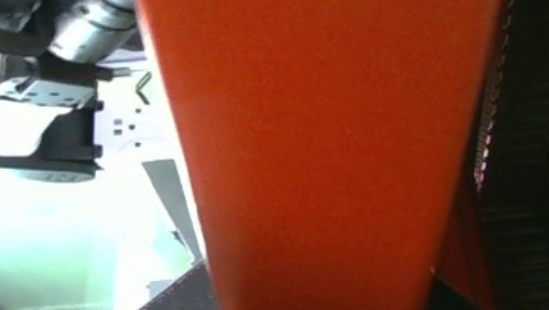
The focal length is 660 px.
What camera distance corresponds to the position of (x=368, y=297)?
64mm

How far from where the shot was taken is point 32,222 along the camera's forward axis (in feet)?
7.70

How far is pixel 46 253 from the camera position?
2594 mm

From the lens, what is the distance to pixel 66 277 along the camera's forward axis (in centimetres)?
285.5

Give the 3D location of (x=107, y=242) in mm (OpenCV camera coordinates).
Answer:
(-633, 330, 2570)

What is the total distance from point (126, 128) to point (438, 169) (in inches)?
23.89

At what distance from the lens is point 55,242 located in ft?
8.28

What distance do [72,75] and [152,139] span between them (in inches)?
9.77

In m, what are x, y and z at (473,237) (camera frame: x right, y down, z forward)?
(0.068, 0.028, 0.219)

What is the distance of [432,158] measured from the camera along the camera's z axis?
0.181 feet

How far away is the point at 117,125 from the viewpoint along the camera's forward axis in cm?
64.0

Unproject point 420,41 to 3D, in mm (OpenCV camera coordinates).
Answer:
(11, -8, 48)

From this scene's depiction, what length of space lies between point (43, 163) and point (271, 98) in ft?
1.98

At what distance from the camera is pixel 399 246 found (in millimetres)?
61

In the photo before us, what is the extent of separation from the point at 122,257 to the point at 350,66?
9.049 ft

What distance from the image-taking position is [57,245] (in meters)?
2.54
